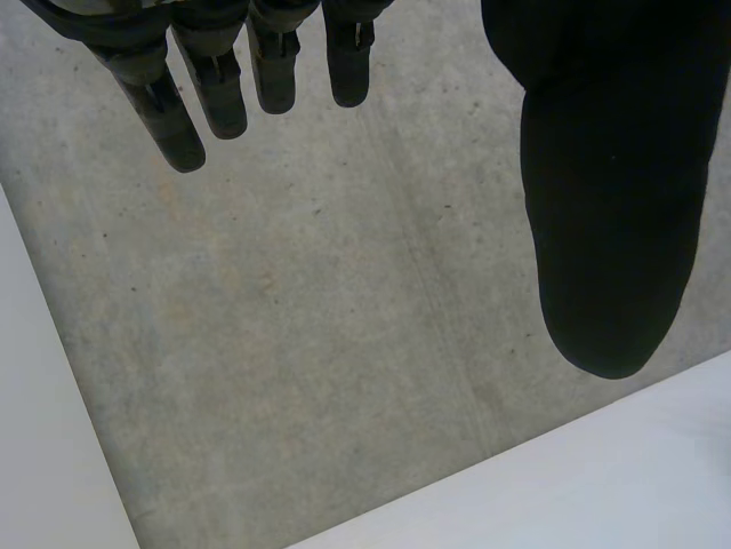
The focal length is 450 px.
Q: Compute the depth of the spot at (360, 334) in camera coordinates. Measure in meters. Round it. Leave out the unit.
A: 0.74
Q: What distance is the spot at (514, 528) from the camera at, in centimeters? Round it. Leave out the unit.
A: 57
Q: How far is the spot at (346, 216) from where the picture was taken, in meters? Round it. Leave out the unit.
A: 0.74
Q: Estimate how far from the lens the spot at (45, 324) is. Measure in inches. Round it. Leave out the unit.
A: 25
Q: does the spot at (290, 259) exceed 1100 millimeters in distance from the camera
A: No
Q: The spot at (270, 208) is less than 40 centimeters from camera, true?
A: No
